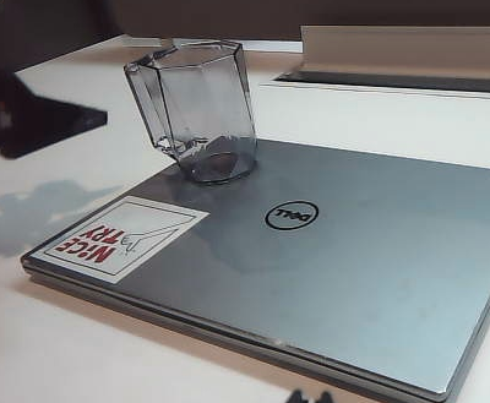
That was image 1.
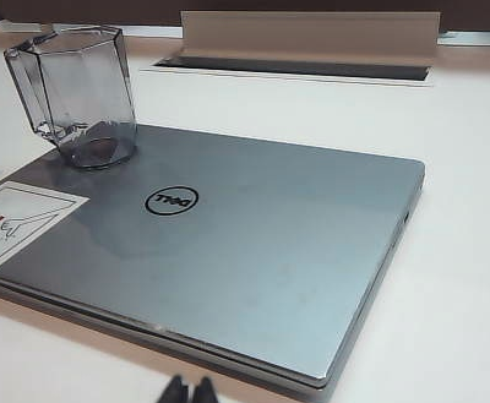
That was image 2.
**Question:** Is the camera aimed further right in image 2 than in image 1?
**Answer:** Yes

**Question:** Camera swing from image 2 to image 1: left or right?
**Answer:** Left

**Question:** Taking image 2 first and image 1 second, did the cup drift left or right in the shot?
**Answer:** Right

